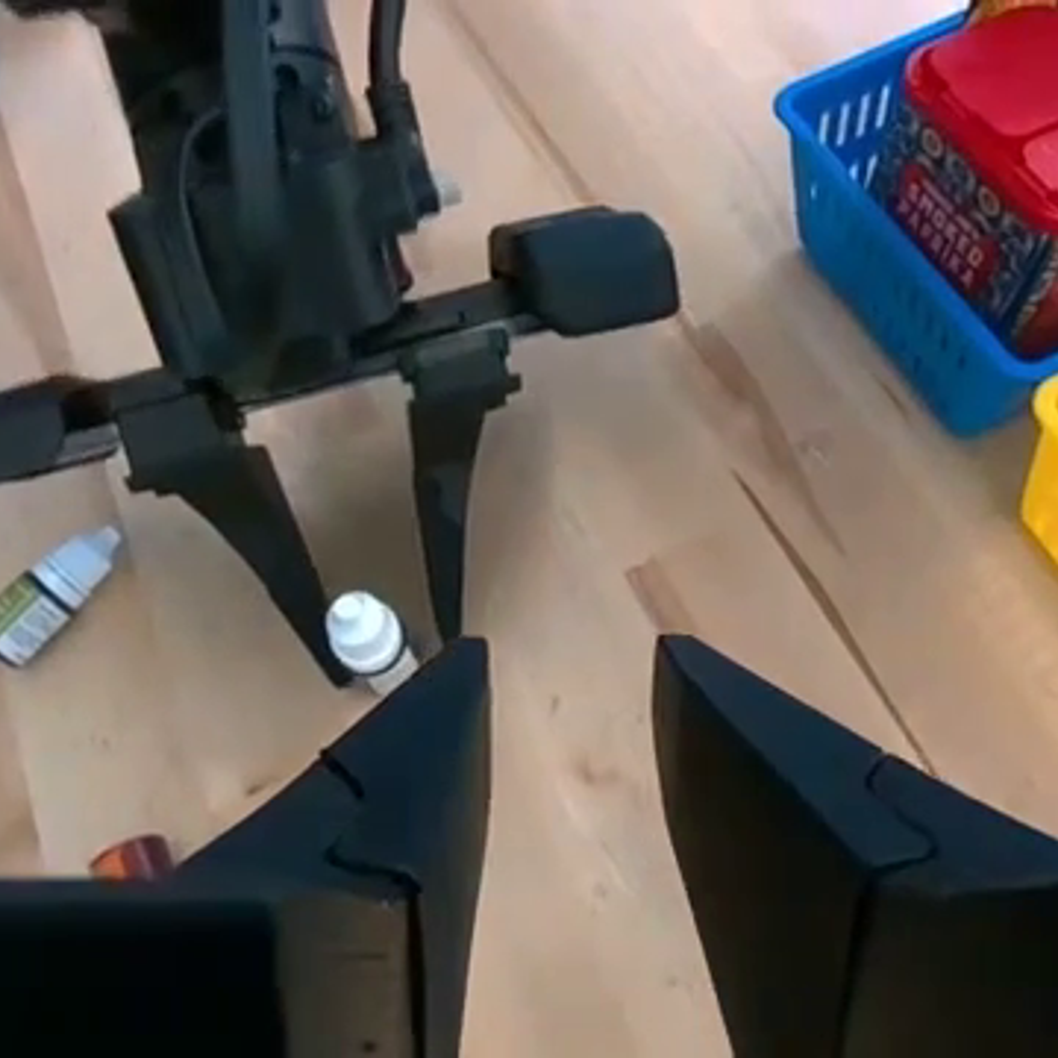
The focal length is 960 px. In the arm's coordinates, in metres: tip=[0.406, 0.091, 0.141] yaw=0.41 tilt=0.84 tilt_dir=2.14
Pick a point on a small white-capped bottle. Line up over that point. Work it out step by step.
Small white-capped bottle: at (371, 650)
Spot straight below the gripper: (644, 859)
Offset right in the picture ≈ -0.066 m
Offset up in the picture ≈ 0.049 m
Picture right, in the arm's axes = (cos(yaw), sin(yaw)) = (cos(0.41), sin(0.41)) = (0.917, 0.399)
Picture up, in the arm's axes = (-sin(yaw), cos(yaw)) = (-0.399, 0.917)
Move = offset right · picture right + offset up · picture up = -0.066 · (0.917, 0.399) + 0.049 · (-0.399, 0.917) = (-0.080, 0.019) m
New position = tip + move = (0.406, 0.091) + (-0.080, 0.019) = (0.326, 0.110) m
Length of the move = √((-0.080)² + 0.019²) = 0.082 m
Lined up already (within 0.02 m)? 0.082 ≥ 0.02, so no
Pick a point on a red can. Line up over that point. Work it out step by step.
Red can: at (1044, 157)
Spot straight below the gripper: (644, 859)
Offset right in the picture ≈ 0.104 m
Offset up in the picture ≈ 0.140 m
Picture right, in the arm's axes = (cos(yaw), sin(yaw)) = (cos(0.41), sin(0.41)) = (0.917, 0.399)
Picture up, in the arm's axes = (-sin(yaw), cos(yaw)) = (-0.399, 0.917)
Move = offset right · picture right + offset up · picture up = 0.104 · (0.917, 0.399) + 0.140 · (-0.399, 0.917) = (0.040, 0.170) m
New position = tip + move = (0.406, 0.091) + (0.040, 0.170) = (0.446, 0.261) m
Length of the move = √(0.040² + 0.170²) = 0.175 m
Lined up already (within 0.02 m)? 0.175 ≥ 0.02, so no
